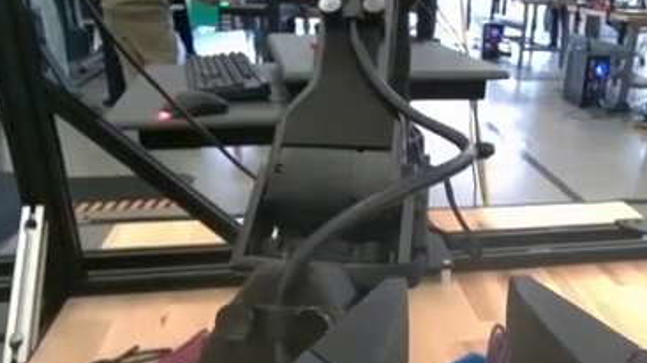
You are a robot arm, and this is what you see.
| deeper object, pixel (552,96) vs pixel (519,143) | pixel (552,96) |
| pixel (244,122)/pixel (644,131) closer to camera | pixel (244,122) |
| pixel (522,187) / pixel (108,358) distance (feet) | 10.0 |
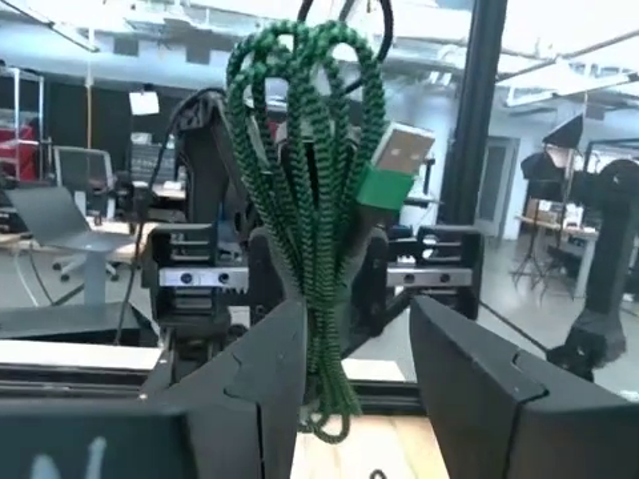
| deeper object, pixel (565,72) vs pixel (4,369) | pixel (565,72) |
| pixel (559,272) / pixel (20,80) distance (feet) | 18.7 |
